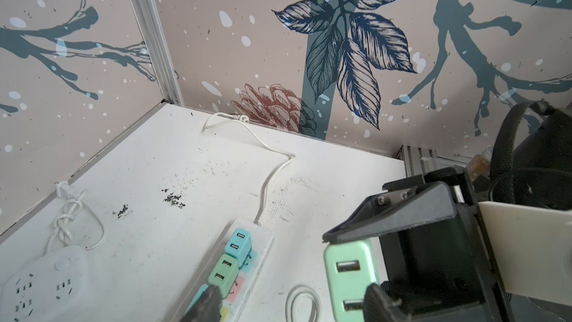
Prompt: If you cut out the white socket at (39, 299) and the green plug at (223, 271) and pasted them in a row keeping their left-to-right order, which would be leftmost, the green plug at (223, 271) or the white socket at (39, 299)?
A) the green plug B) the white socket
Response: B

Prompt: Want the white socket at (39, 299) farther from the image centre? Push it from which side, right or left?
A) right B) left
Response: A

